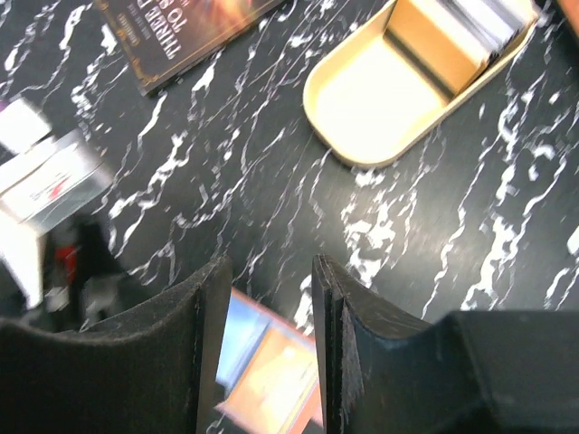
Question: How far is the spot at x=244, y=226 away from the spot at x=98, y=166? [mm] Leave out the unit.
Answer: 195

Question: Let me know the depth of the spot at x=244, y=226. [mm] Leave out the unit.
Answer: 345

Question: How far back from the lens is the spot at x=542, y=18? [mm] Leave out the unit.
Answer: 311

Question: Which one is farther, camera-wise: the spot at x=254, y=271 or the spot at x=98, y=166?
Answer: spot at x=254, y=271

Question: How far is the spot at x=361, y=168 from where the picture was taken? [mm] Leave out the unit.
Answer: 325

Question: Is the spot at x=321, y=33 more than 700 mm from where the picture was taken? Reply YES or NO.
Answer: NO

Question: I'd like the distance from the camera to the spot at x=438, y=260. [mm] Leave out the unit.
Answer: 313

